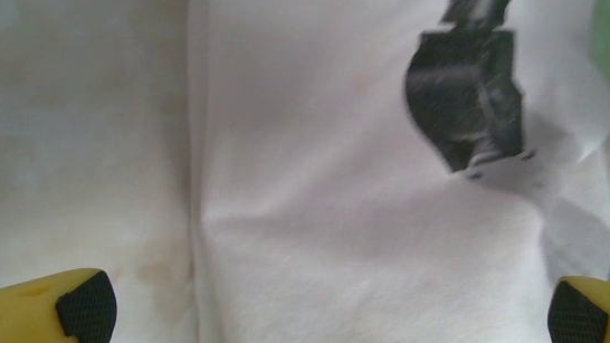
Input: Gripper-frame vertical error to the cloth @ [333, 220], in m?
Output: Down by 0.021 meters.
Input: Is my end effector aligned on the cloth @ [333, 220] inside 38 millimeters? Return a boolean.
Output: True
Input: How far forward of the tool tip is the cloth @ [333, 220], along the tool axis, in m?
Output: 0.053 meters.
